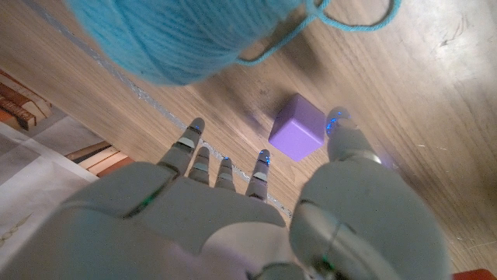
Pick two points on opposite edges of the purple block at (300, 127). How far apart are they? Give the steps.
Actual size ≈ 5.3 cm
Edge pixels: (282, 151), (316, 108)
Size in pixels = √((316 - 282)² + (151 - 108)²) = 55 px
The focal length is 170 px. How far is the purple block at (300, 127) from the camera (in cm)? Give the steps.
Distance from the camera = focal length · actual size / size in pixels = 170 · 5.3 / 55 = 16.4 cm
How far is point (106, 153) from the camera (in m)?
0.41
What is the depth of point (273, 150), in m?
0.25
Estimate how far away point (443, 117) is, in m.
0.15
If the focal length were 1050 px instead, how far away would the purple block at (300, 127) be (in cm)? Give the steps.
Distance from the camera = focal length · actual size / size in pixels = 1050 · 5.3 / 55 = 101.2 cm
